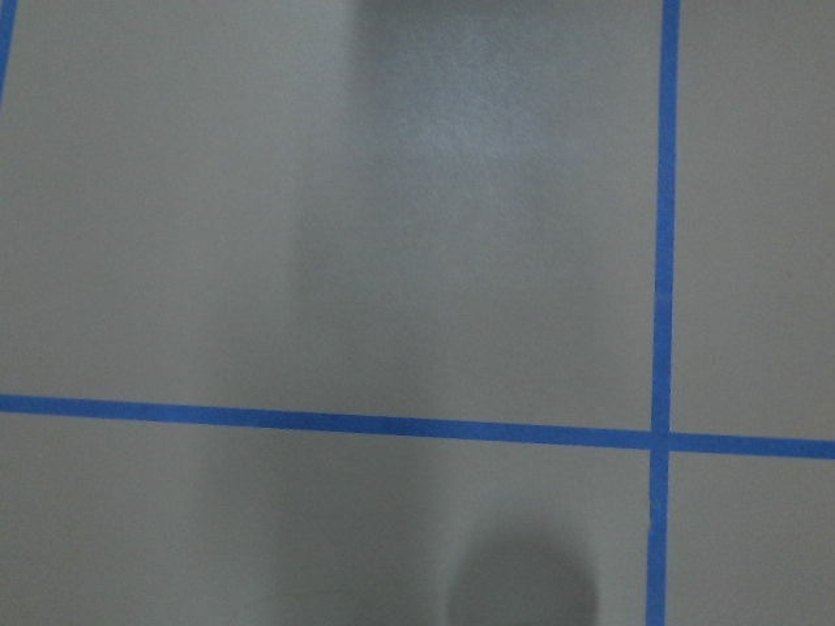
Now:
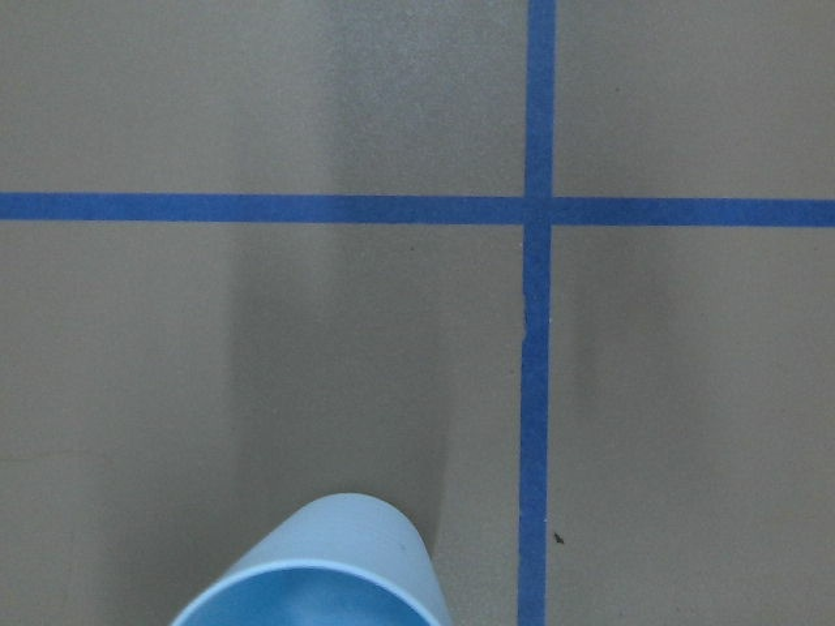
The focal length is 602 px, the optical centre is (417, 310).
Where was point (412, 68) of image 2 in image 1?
[577, 343]
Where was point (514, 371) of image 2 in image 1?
[644, 553]
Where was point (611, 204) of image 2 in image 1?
[710, 440]
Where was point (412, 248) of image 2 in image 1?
[575, 463]
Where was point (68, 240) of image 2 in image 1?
[344, 447]
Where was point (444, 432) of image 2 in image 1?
[595, 594]
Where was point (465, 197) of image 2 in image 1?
[611, 431]
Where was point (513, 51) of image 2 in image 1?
[644, 335]
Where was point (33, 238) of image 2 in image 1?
[320, 444]
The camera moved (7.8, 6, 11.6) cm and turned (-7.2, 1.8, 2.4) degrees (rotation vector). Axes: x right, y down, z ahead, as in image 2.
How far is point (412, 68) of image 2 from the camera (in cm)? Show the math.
Same point in image 1: (577, 343)
Lens distortion: small
Without the rotation = (577, 343) rotated by (7.2, -1.8, -2.4) degrees = (557, 261)
Parallax in y = 261 - 68 = 193 px
Pixels from centre = 261 - 310 = -49 px
Depth = (focal length * move down - pixels from centre * move ahead) / parallax = (602 * 6 - (-49) * 11.6) / 193 = (3612 - (-568.4)) / 193 = 4180.4 / 193 = 21.7 cm
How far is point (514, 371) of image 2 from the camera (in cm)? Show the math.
Same point in image 1: (644, 553)
Lens distortion: small
Without the rotation = (644, 553) rotated by (7.2, -1.8, -2.4) degrees = (622, 458)
Parallax in x = 622 - 514 = 108 px
Pixels from centre = 622 - 417 = 205 px
Depth = (focal length * move right - pixels from centre * move ahead) / parallax = (602 * 7.8 - 205 * 11.6) / 108 = (4695.6 - 2378) / 108 = 2317.6 / 108 = 21.5 cm
